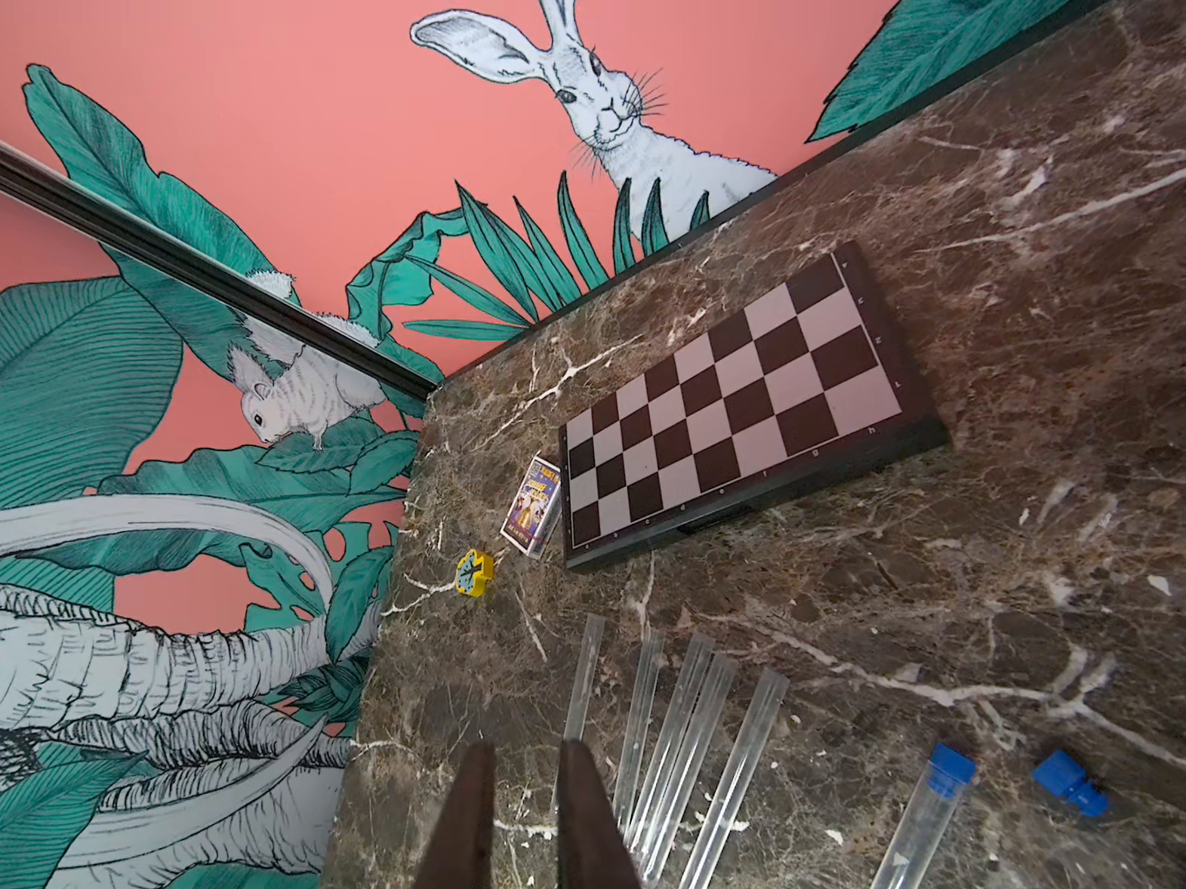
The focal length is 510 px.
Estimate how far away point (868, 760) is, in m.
0.273
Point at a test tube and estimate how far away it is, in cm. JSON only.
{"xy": [946, 778], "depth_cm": 23.9}
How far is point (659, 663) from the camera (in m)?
0.383
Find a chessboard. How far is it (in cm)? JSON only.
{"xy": [790, 401], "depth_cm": 34.1}
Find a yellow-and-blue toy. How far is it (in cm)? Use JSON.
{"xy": [478, 567], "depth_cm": 57.8}
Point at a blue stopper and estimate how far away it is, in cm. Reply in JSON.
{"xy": [1061, 775], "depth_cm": 21.4}
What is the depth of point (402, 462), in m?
0.876
